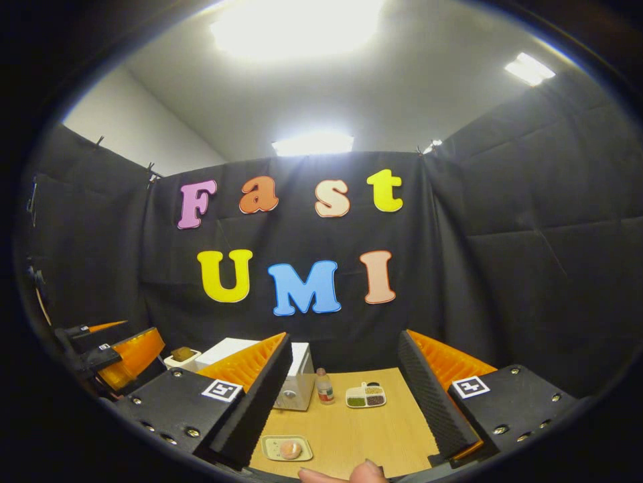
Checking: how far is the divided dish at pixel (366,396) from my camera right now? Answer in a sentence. Relative to the camera, the divided dish at pixel (366,396) sits at a depth of 0.596 m.
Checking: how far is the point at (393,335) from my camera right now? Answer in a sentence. Relative to the camera, the point at (393,335) sits at a depth of 0.928 m.
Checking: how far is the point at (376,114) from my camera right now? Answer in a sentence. Relative to the camera, the point at (376,114) sits at a depth of 2.258 m.
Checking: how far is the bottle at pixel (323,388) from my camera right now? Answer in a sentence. Relative to the camera, the bottle at pixel (323,388) sits at a depth of 0.586 m.
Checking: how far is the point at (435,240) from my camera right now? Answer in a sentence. Relative to the camera, the point at (435,240) sits at a depth of 0.990 m.
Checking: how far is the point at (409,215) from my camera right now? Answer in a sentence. Relative to the camera, the point at (409,215) sits at a depth of 1.076 m.
